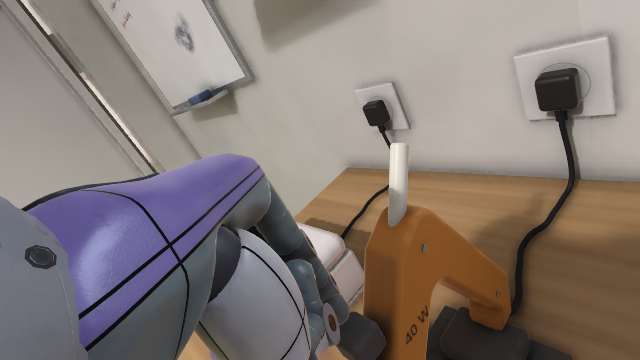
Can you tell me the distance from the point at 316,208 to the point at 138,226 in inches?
23.46

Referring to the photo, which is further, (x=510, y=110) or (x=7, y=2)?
(x=7, y=2)

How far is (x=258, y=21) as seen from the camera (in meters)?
0.654

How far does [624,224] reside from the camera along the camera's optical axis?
0.337 meters

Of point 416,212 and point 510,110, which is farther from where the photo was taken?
point 510,110

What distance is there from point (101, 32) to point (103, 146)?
0.453 meters

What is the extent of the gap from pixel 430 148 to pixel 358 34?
8.54 inches

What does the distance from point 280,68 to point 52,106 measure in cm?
113.7

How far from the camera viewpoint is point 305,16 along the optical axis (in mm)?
562

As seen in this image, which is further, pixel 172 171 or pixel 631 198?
pixel 631 198

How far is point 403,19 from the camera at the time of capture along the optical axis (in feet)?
1.462

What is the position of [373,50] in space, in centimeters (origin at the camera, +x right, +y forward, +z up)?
(8.2, 51.0, 19.9)

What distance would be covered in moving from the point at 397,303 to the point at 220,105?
0.961 m

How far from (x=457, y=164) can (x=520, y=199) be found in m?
0.123

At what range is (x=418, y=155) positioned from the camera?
583 millimetres

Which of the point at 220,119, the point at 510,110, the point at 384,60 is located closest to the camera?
the point at 510,110

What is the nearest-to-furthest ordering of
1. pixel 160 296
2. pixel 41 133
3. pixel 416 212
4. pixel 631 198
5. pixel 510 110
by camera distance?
pixel 160 296 < pixel 416 212 < pixel 631 198 < pixel 510 110 < pixel 41 133

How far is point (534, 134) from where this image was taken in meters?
0.421

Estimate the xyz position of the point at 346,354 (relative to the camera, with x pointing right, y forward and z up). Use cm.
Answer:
(1.5, 18.4, -9.7)

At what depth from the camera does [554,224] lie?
1.230ft

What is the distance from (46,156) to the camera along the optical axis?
1.298m

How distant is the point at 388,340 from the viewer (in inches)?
7.55

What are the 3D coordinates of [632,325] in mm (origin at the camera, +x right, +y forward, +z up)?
(249, 264, -116)
